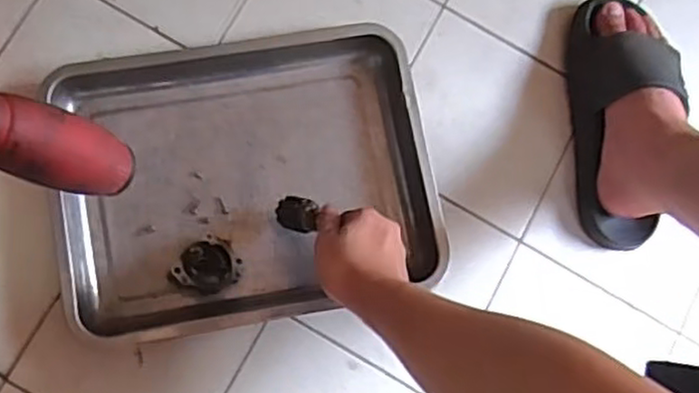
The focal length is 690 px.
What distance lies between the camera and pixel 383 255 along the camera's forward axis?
575 mm

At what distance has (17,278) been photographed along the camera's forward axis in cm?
66.6

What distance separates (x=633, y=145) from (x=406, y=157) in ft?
0.729

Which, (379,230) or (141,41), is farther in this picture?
(141,41)

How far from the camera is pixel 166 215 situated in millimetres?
705

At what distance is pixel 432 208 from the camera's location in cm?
73.5

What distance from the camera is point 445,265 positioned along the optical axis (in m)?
0.728

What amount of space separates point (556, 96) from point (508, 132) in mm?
67

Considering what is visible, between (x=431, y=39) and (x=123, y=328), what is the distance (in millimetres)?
459

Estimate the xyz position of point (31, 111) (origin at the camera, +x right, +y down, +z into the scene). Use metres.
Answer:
(-0.117, -0.031, 0.241)

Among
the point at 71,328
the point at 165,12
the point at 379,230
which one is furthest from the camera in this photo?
the point at 165,12

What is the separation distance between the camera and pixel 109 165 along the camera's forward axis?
0.277m

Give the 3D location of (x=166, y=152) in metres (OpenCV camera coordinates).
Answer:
(-0.195, -0.047, 0.713)

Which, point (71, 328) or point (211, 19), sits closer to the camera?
point (71, 328)

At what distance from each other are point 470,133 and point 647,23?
236mm

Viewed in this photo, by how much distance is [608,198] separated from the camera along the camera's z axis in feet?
2.526

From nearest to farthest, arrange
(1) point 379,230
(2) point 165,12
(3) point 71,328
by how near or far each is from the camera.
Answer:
(1) point 379,230 → (3) point 71,328 → (2) point 165,12

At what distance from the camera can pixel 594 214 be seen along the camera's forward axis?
0.800 m

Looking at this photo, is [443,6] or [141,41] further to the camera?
[443,6]

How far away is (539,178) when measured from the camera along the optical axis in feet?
2.641

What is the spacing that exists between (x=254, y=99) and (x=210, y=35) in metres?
0.089

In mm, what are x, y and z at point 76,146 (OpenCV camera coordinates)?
(-107, -20, 258)
